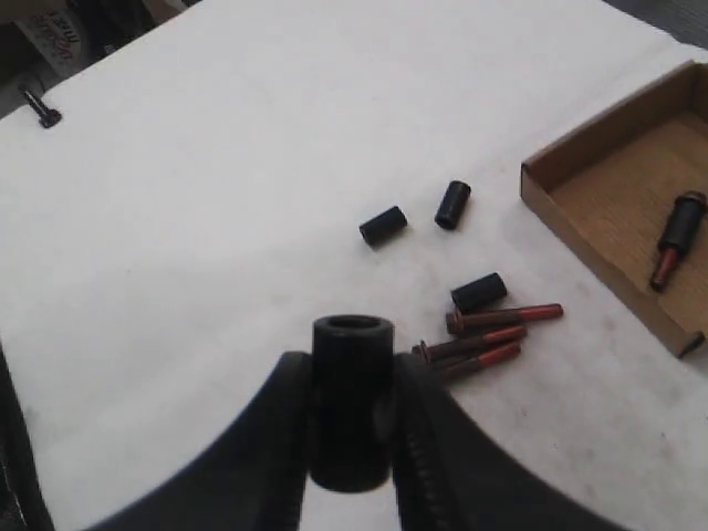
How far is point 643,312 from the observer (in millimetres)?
329

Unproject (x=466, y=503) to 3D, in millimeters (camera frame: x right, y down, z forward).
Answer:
(13, 31, 65)

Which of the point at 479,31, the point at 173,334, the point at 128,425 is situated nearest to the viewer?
the point at 128,425

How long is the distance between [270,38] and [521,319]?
1.296 feet

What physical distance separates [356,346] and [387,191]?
1.092ft

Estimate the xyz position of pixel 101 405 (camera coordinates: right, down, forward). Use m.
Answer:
(-0.182, 0.118, 0.391)

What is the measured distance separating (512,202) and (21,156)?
486mm

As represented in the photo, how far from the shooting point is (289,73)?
1.757 feet

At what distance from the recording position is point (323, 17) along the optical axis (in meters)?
0.570

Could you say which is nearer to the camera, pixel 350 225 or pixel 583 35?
pixel 350 225

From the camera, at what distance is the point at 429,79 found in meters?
0.489

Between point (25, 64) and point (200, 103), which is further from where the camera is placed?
point (25, 64)

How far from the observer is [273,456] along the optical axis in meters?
0.076

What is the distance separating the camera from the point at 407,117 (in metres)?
0.471

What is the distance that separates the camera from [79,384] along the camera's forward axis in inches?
15.89

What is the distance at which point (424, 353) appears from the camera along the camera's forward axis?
34.3cm

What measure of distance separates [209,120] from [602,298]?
1.244 ft

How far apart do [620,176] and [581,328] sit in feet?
0.401

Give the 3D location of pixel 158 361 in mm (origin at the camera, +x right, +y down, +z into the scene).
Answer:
(-144, 88, 399)

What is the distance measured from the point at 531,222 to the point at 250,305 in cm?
21.5

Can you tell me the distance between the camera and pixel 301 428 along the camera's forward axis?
96mm

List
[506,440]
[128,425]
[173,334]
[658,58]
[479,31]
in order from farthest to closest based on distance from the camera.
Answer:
[479,31] → [658,58] → [173,334] → [128,425] → [506,440]

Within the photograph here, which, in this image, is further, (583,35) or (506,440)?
(583,35)
